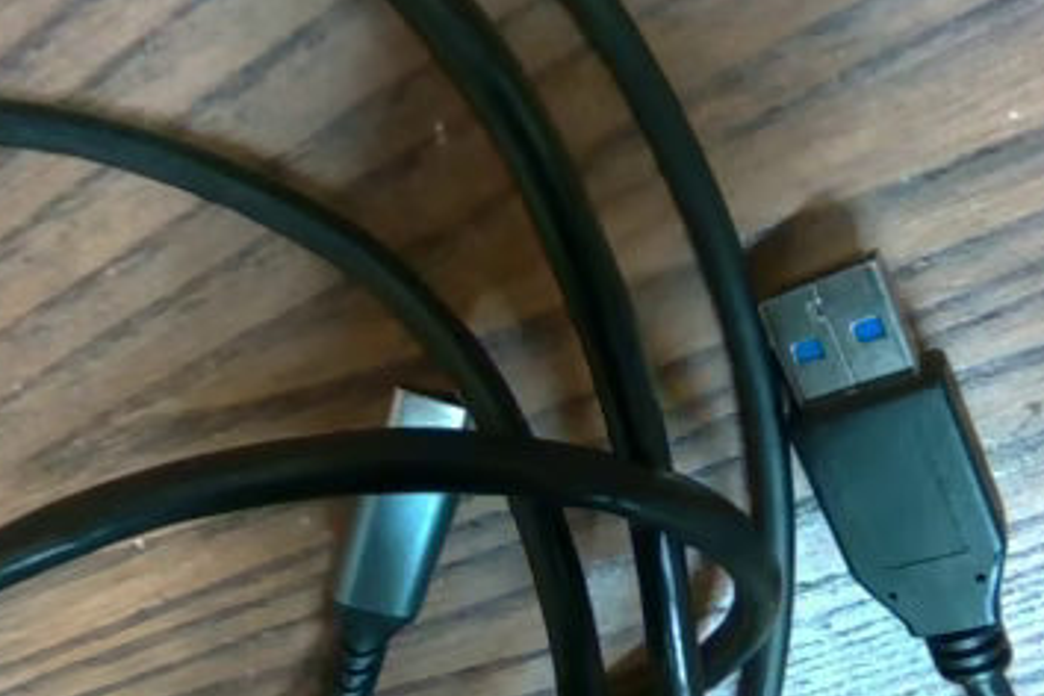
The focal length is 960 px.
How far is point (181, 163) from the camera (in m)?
0.096
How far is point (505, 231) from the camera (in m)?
0.098
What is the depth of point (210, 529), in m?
0.117
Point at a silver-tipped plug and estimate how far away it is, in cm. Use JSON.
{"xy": [390, 550], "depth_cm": 10.7}
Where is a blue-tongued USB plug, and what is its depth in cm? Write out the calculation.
Position in the image: (877, 414)
Opposite edges: (814, 493), (974, 431)
Apparent span = sqrt((974 - 814)**2 + (493 - 431)**2) = 172 px
Physical span ~ 1.7 cm
Distance from the camera = focal length * physical span / apparent span = 960 * 1.7 / 172 = 9.5 cm
